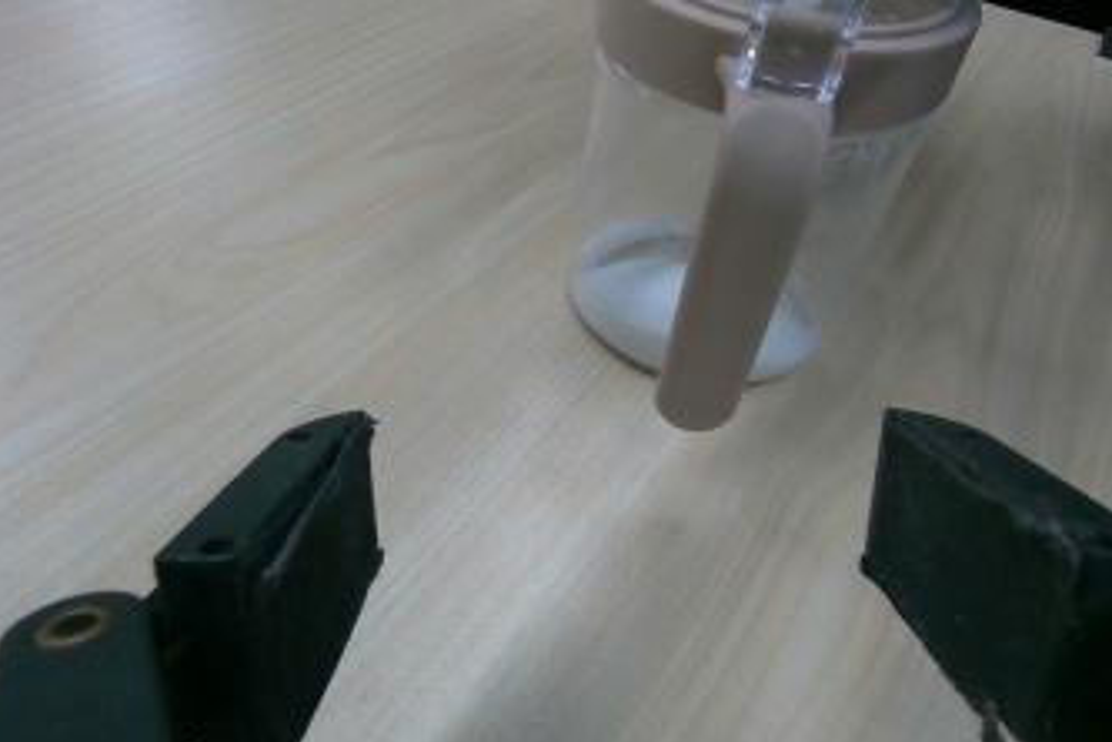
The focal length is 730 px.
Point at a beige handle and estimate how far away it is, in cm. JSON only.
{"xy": [776, 125], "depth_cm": 11.7}
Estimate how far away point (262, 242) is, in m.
0.225
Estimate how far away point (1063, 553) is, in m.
0.065
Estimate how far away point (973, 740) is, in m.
0.142
